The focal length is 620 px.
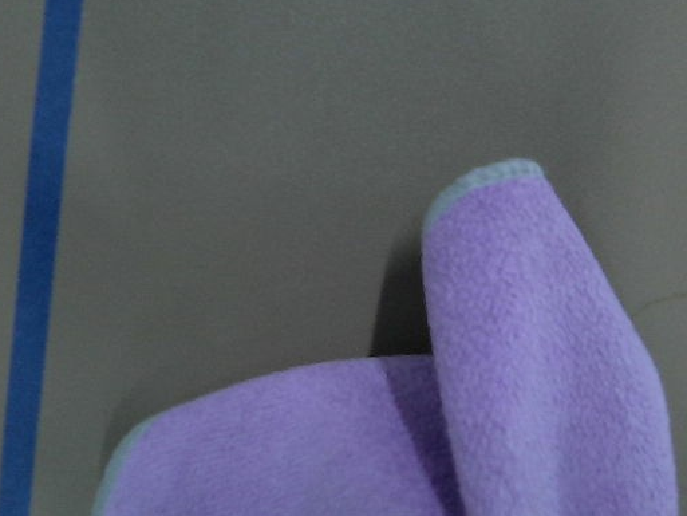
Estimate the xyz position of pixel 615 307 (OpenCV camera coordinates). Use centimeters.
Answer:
(6.5, 1.2, 15.0)

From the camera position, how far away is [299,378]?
0.173 m

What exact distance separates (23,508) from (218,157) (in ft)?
0.405

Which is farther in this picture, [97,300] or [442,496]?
[97,300]

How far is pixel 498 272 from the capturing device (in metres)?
0.145

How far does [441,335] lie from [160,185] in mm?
88

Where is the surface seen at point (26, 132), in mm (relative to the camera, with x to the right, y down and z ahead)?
(-87, -35, 167)

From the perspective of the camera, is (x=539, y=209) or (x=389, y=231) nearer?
(x=539, y=209)

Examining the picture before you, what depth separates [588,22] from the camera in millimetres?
174

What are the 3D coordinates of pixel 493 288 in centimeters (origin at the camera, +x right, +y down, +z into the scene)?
(3.5, 0.7, 14.5)

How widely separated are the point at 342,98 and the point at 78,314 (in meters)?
0.098

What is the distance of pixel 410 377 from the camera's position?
0.168 metres

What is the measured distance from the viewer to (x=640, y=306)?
190mm

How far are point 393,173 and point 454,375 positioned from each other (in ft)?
0.202

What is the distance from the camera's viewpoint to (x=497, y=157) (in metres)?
0.178

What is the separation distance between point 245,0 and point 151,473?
0.131 m

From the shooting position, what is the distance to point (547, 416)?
14.3cm

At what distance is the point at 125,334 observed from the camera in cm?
17.9

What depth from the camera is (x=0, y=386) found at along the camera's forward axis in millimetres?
179

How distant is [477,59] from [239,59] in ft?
0.216

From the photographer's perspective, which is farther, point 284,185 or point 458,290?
point 284,185
